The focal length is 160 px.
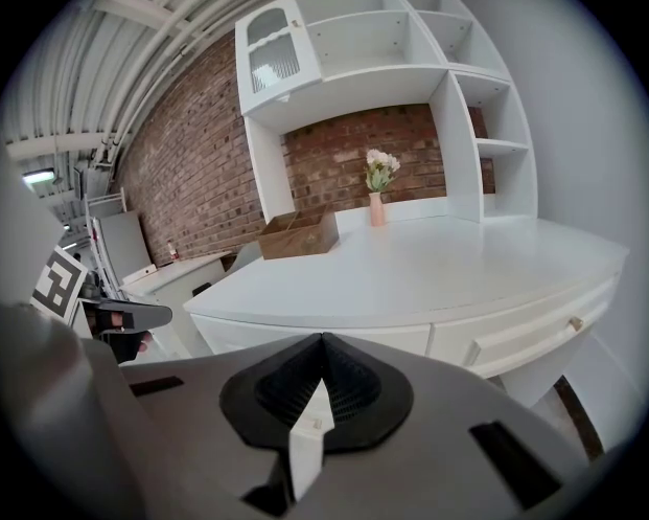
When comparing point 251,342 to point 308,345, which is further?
point 251,342

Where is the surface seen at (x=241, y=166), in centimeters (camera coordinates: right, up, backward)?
(-48.9, 54.8, -78.6)

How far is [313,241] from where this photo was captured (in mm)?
375

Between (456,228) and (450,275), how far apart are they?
302 millimetres

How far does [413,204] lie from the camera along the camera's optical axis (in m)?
0.595

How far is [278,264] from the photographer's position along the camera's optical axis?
377mm

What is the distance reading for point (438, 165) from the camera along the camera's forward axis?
57.2 cm

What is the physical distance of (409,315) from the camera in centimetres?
13.7

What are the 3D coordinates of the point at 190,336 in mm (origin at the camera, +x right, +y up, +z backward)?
(-710, -412, -646)

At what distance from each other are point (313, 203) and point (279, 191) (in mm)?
207

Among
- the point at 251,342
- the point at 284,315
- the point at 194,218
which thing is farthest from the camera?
the point at 194,218

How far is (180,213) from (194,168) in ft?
1.419

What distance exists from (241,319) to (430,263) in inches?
11.42

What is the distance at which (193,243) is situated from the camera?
1094 mm

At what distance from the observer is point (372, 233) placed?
0.487m

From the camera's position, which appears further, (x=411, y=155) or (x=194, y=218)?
(x=194, y=218)

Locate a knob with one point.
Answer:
[578,325]

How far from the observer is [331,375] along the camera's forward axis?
93 mm
